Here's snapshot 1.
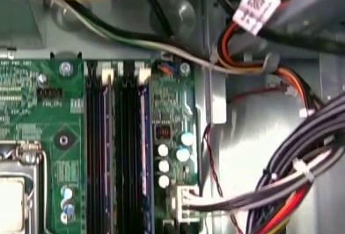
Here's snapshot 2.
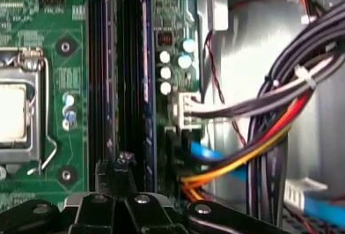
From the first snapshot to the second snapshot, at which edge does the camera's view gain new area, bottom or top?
bottom
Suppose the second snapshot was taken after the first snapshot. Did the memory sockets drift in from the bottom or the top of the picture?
the bottom
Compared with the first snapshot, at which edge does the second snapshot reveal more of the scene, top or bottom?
bottom
